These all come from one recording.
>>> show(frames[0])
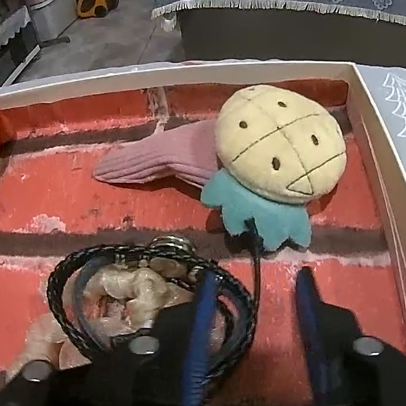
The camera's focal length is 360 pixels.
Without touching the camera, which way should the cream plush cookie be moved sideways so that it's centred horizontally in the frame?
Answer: Left
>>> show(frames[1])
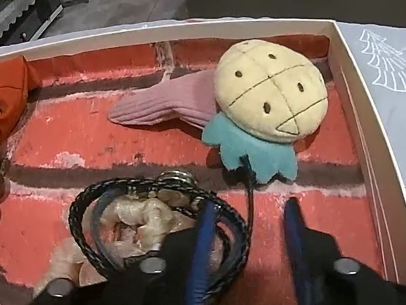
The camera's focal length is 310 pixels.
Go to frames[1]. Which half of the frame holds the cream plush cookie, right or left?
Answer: Right
